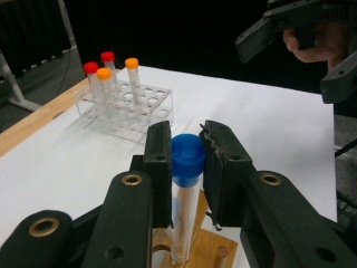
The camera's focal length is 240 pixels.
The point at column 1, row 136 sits 47.4 centimetres from the camera.
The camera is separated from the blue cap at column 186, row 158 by 9.1 centimetres.
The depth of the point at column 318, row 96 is 51.5 centimetres.
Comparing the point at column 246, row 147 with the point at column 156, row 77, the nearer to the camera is the point at column 246, row 147.
